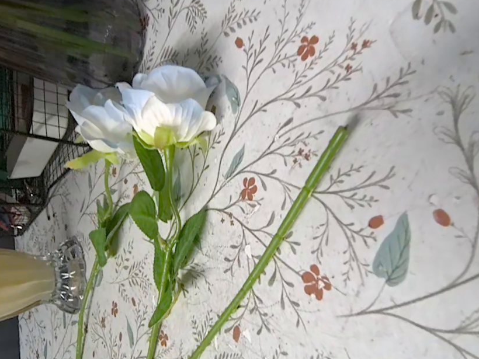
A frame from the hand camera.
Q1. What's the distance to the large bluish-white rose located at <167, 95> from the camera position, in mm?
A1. Around 268 millimeters.

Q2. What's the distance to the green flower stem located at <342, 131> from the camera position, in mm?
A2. Around 204 millimeters.

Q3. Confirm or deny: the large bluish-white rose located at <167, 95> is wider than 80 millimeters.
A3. no

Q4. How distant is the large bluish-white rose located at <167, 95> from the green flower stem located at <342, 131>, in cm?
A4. Roughly 12.5 centimeters.

